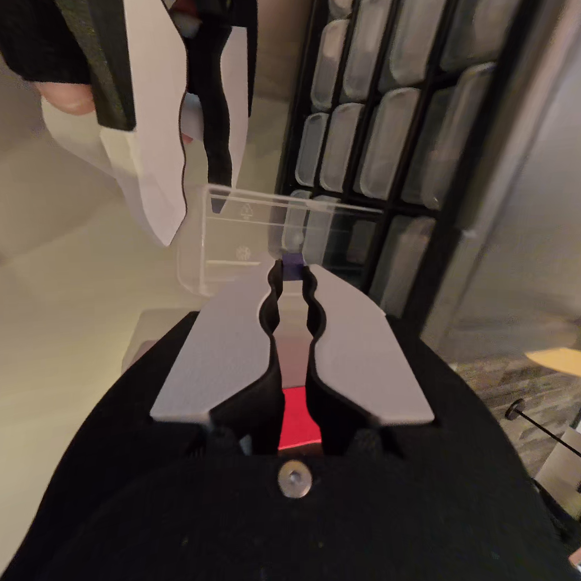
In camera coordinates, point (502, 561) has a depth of 1.6in.
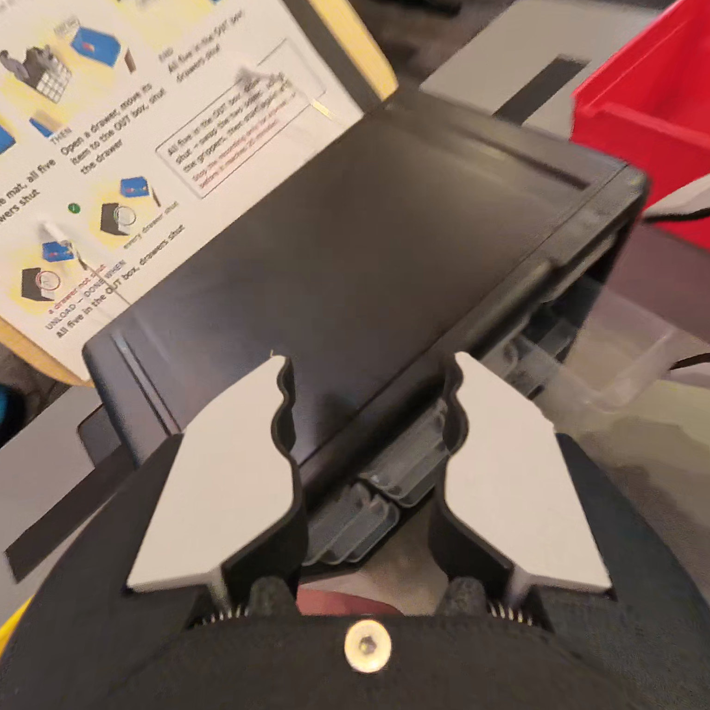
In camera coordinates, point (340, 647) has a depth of 1.8in.
